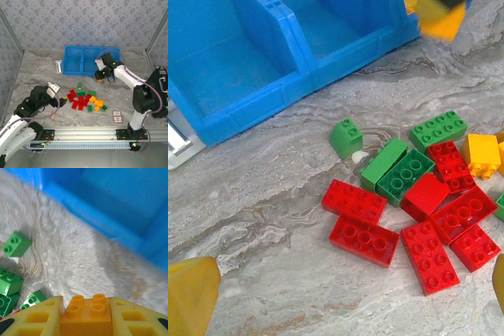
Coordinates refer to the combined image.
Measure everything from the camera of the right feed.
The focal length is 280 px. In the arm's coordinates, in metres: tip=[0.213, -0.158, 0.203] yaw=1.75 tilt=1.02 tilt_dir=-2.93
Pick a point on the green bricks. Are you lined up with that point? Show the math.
Green bricks: at (403, 175)
Where the gripper would land, going straight down: (365, 317)
Error right in the image: about 0.048 m
Error up in the image: about 0.140 m
Image right, in the arm's axes = (cos(yaw), sin(yaw)) = (cos(1.75), sin(1.75)) = (-0.178, 0.984)
Image up, in the arm's axes = (-sin(yaw), cos(yaw)) = (-0.984, -0.178)
Move = error right * image right + error up * image up = 0.048 * (-0.178, 0.984) + 0.140 * (-0.984, -0.178) = (-0.146, 0.022) m
Target = tip + move = (0.213, -0.158) + (-0.146, 0.022) = (0.067, -0.136) m
Length of the move = sqrt((-0.146)^2 + 0.022^2) = 0.148 m
Lined up (within 0.02 m)? 0.148 >= 0.02, so no
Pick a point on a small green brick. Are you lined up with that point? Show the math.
Small green brick: at (347, 136)
Where the gripper would land, going straight down: (365, 317)
Error right in the image: about -0.015 m
Error up in the image: about 0.186 m
Image right, in the arm's axes = (cos(yaw), sin(yaw)) = (cos(1.75), sin(1.75)) = (-0.178, 0.984)
Image up, in the arm's axes = (-sin(yaw), cos(yaw)) = (-0.984, -0.178)
Move = error right * image right + error up * image up = -0.015 * (-0.178, 0.984) + 0.186 * (-0.984, -0.178) = (-0.180, -0.048) m
Target = tip + move = (0.213, -0.158) + (-0.180, -0.048) = (0.033, -0.206) m
Length of the move = sqrt((-0.180)^2 + (-0.048)^2) = 0.186 m
Lined up (within 0.02 m)? 0.186 >= 0.02, so no
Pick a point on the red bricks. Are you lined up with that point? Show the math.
Red bricks: at (365, 238)
Where the gripper would land, going straight down: (365, 317)
Error right in the image: about 0.002 m
Error up in the image: about 0.069 m
Image right, in the arm's axes = (cos(yaw), sin(yaw)) = (cos(1.75), sin(1.75)) = (-0.178, 0.984)
Image up, in the arm's axes = (-sin(yaw), cos(yaw)) = (-0.984, -0.178)
Move = error right * image right + error up * image up = 0.002 * (-0.178, 0.984) + 0.069 * (-0.984, -0.178) = (-0.068, -0.010) m
Target = tip + move = (0.213, -0.158) + (-0.068, -0.010) = (0.145, -0.168) m
Length of the move = sqrt((-0.068)^2 + (-0.010)^2) = 0.069 m
Lined up (within 0.02 m)? 0.069 >= 0.02, so no
